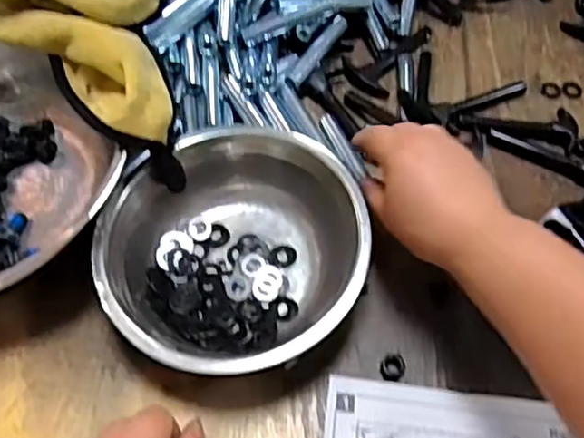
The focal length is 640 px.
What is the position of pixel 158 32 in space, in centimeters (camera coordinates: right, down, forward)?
(-12.0, -17.0, 58.3)

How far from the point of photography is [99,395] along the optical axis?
443mm

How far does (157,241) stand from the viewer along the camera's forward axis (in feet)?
1.609

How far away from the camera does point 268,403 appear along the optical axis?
0.444 meters

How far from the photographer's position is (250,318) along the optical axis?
467 mm

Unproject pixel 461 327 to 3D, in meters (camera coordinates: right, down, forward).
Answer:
(0.126, 0.081, 0.476)

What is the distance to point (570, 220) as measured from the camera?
508 millimetres

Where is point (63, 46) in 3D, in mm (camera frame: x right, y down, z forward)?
(-164, -125, 467)

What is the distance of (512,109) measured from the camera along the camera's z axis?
1.932 ft

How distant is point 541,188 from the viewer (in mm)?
543

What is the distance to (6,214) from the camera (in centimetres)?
50.3

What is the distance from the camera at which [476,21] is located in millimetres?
652
